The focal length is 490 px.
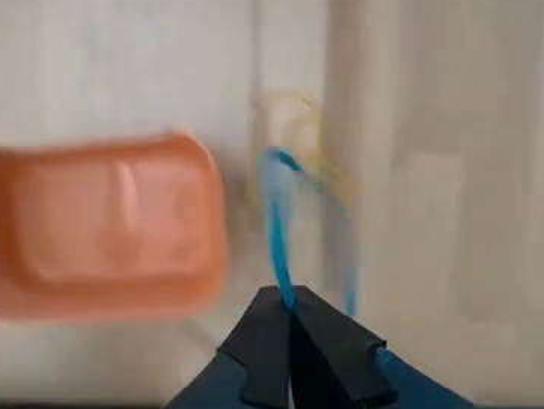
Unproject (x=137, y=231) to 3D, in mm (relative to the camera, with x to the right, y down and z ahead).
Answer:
(-92, 19, 326)

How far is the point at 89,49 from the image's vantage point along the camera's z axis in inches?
12.51

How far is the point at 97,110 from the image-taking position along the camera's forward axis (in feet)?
1.055

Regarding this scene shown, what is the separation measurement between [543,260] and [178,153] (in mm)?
258

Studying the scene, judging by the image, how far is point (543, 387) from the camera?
1.157ft

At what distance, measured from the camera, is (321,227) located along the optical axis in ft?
1.100

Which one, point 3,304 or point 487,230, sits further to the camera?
point 487,230

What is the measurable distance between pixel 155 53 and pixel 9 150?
112 millimetres

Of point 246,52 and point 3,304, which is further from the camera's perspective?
point 246,52

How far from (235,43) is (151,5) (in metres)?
0.060

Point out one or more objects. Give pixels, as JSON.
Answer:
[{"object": "blue band", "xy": [281, 240]}]

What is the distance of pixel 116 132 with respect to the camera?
1.061ft

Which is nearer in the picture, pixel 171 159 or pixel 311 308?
pixel 311 308

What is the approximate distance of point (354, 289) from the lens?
34.0 centimetres

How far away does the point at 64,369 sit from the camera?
1.111 ft

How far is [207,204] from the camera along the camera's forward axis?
32.4cm

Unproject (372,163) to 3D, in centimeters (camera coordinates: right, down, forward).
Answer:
(6.6, -2.7, 33.2)

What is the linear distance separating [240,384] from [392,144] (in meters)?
0.289
